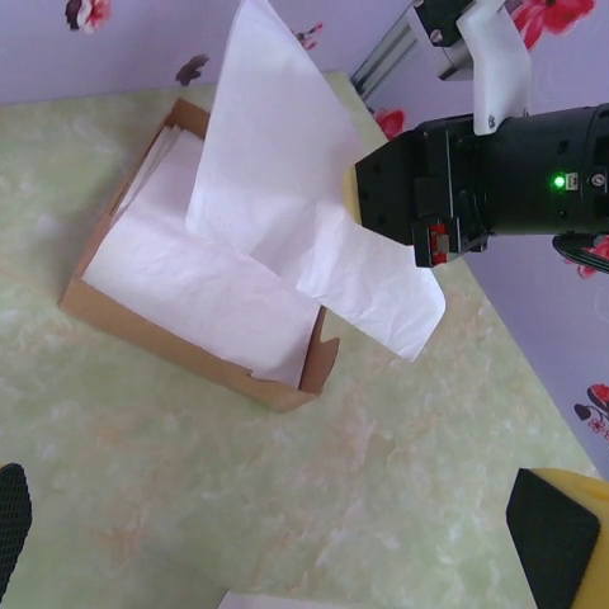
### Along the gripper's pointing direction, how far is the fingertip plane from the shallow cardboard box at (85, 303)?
24 cm.

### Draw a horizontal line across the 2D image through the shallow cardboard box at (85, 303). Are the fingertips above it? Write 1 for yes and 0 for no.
0.

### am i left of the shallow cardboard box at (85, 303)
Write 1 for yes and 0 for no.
0

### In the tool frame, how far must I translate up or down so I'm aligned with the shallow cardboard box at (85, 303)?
10 cm down.

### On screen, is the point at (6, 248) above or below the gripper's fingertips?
Above.

